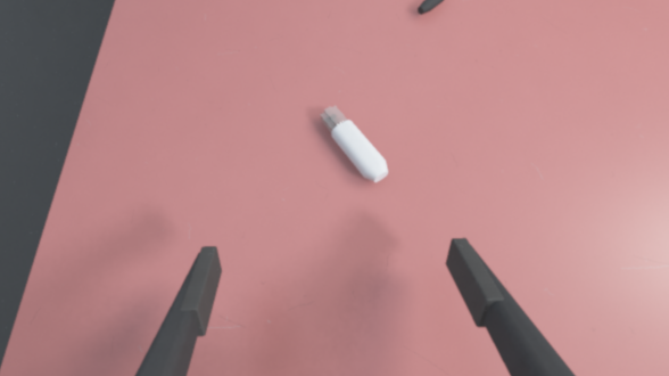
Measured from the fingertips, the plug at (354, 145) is 0.070 m away.
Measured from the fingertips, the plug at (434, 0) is 0.203 m away.
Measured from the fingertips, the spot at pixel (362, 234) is 0.039 m away.
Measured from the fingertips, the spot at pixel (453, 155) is 0.096 m away.
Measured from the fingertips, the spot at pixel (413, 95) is 0.123 m away.
